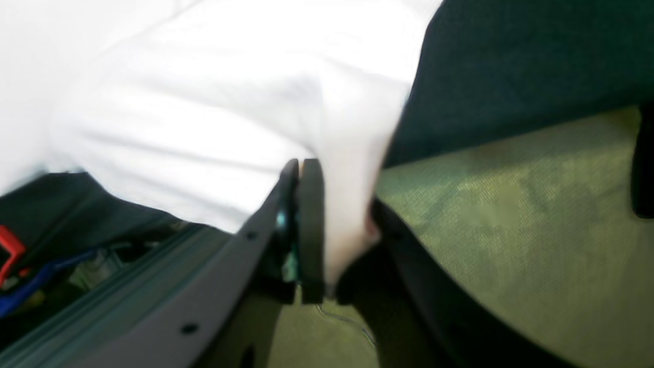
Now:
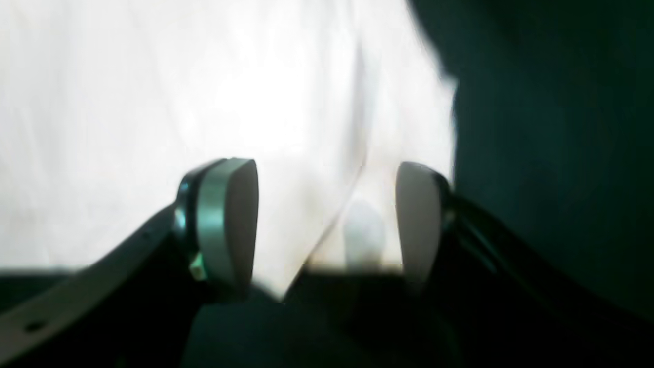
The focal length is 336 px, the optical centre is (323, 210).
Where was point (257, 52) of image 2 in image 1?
out of view
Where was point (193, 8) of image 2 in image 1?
out of view
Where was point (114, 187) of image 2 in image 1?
out of view
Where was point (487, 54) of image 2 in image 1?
out of view
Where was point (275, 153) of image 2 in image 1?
out of view
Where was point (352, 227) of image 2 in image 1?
out of view
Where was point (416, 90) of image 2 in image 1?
out of view
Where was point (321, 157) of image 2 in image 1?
out of view
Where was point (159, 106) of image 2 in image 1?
out of view
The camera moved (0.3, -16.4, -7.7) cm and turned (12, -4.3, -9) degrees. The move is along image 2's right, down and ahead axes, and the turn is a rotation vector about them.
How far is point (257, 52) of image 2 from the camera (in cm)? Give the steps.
Same point in image 1: out of view, so can't triangulate
Estimated depth ~ 24.0 cm
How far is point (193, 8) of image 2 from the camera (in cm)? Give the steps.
Same point in image 1: out of view, so can't triangulate
Estimated depth ~ 25.1 cm
